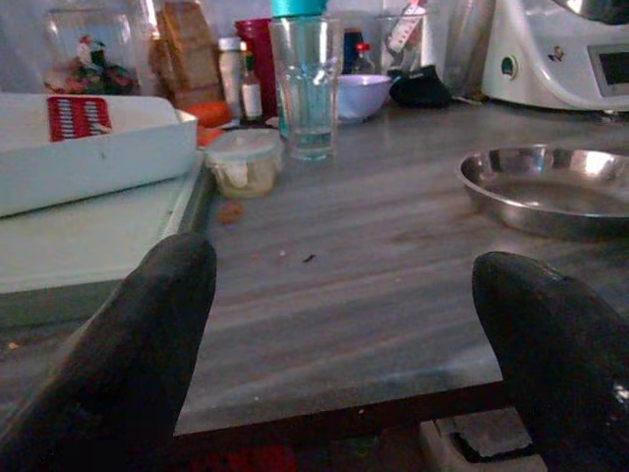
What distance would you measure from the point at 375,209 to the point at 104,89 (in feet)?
1.585

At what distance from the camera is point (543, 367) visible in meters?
0.072

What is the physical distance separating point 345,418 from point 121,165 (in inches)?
10.97

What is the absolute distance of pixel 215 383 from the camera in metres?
0.184

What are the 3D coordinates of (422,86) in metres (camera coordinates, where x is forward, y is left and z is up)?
(0.710, -0.193, 0.269)

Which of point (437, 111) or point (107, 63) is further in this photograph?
point (437, 111)

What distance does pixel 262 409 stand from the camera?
17.7cm

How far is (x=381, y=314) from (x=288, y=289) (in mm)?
60

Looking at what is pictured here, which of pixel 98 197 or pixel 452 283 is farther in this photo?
pixel 98 197

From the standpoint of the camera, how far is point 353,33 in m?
0.711

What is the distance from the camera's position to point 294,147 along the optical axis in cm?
47.6

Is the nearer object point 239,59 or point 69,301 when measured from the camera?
point 69,301

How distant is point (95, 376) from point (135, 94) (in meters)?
0.694

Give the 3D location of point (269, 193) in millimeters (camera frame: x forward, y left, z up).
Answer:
(391, 45, 41)

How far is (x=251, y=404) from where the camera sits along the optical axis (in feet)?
0.578

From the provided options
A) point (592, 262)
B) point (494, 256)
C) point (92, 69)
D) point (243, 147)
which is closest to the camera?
point (494, 256)

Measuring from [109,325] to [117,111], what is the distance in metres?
0.383

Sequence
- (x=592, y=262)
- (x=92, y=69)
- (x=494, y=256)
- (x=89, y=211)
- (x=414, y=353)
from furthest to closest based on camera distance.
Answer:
(x=92, y=69), (x=89, y=211), (x=592, y=262), (x=414, y=353), (x=494, y=256)

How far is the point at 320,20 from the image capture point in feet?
1.355

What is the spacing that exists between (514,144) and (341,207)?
281 millimetres

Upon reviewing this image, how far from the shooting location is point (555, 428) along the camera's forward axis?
6.9 centimetres

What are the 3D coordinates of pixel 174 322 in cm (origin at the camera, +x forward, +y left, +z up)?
(7.3, 2.6, -1.6)

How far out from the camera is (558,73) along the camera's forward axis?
22.13 inches
